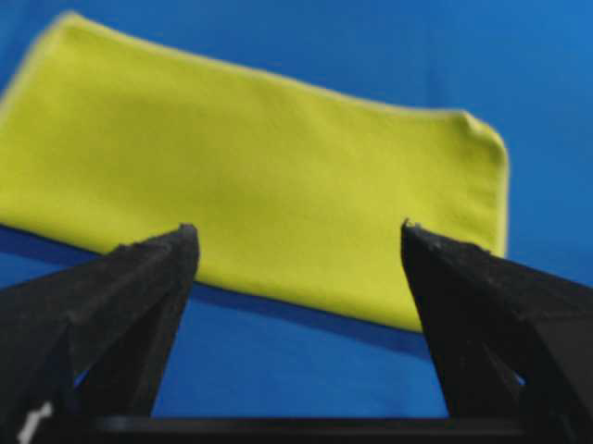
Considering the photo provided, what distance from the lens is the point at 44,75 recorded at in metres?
0.353

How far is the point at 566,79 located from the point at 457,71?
0.284 feet

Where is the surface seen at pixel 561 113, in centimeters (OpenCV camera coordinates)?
(19.4, -7.4, 41.3)

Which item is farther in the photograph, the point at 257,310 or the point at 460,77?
the point at 460,77

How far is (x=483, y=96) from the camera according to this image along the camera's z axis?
40.8cm

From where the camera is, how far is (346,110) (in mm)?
369

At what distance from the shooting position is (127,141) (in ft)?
1.117

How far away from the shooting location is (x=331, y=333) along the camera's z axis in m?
0.304

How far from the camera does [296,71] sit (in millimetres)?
391

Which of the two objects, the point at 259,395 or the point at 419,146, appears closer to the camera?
the point at 259,395

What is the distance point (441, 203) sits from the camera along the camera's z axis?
351mm

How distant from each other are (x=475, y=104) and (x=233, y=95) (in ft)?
0.549

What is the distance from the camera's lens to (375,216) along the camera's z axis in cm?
33.2

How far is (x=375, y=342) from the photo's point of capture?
305 millimetres

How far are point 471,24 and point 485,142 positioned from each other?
0.429ft

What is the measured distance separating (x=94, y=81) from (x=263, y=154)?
114mm

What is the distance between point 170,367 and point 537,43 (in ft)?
1.186

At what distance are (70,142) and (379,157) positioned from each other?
0.180m

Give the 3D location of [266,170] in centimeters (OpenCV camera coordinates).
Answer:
(-1.1, -2.7, 33.8)

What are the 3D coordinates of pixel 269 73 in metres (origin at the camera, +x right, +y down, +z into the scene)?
(-0.011, -0.095, 0.386)

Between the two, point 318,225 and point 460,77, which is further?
point 460,77
